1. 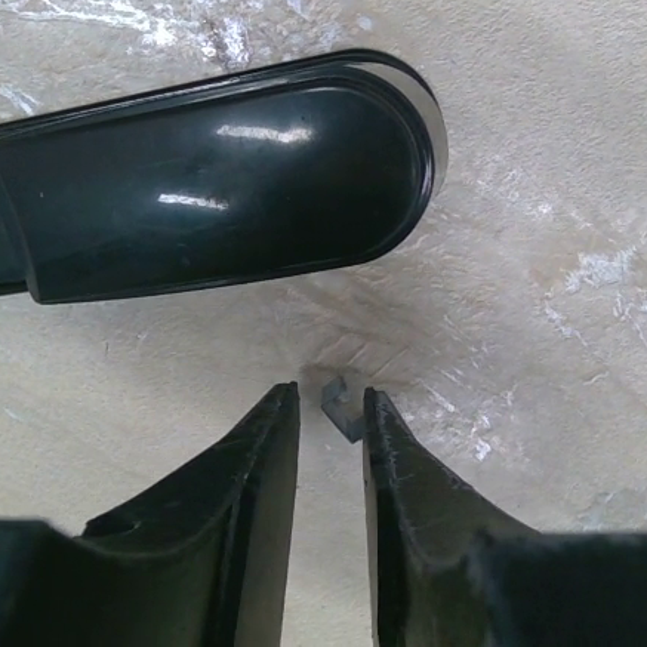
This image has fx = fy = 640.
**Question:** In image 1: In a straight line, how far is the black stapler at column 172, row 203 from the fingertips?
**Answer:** It's 74mm.

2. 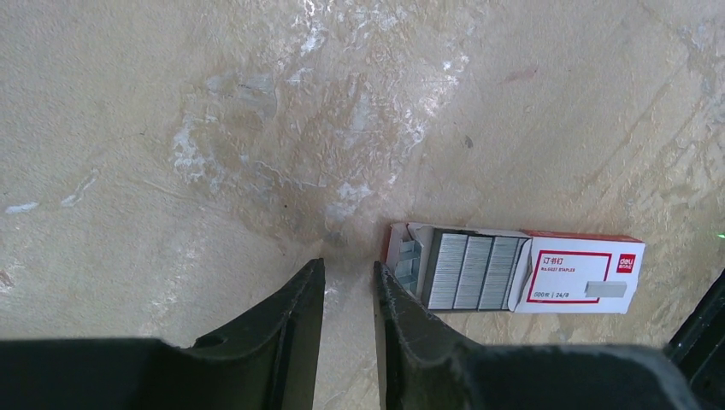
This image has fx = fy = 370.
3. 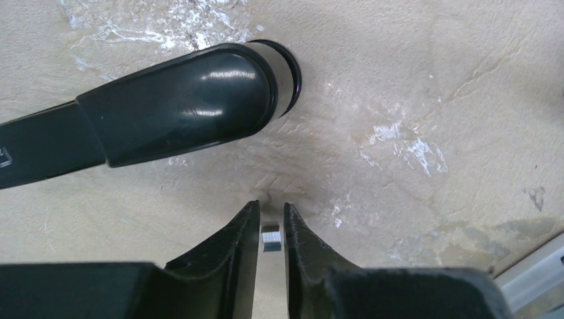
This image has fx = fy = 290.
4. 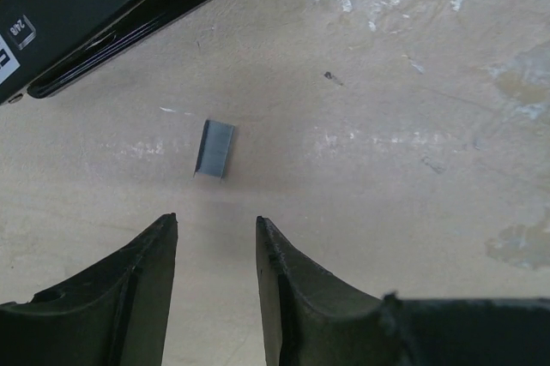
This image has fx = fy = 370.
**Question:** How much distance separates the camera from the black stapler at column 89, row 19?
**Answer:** I'd estimate 104mm.

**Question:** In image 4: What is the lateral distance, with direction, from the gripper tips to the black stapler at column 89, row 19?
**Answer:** Approximately 33mm to the left.

